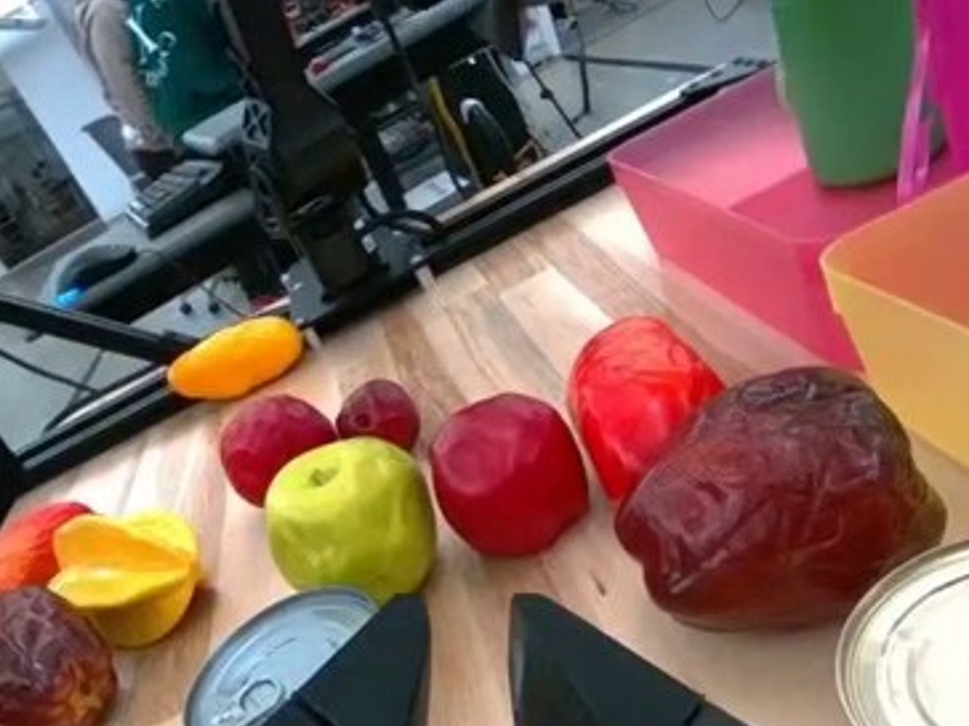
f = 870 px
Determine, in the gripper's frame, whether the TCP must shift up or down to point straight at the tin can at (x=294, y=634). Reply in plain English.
For pointing at the tin can at (x=294, y=634), the required vertical shift in the tool frame is down.
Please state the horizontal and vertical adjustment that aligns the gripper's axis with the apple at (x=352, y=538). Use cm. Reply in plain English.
To line the gripper up with the apple at (x=352, y=538) in its own frame, it should move 2.6 cm left and 9.2 cm down.
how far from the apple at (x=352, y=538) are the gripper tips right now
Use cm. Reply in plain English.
The straight-line distance between the gripper tips and the apple at (x=352, y=538) is 24.8 cm.
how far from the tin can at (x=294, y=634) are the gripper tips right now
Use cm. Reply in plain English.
The straight-line distance between the gripper tips and the tin can at (x=294, y=634) is 24.5 cm.
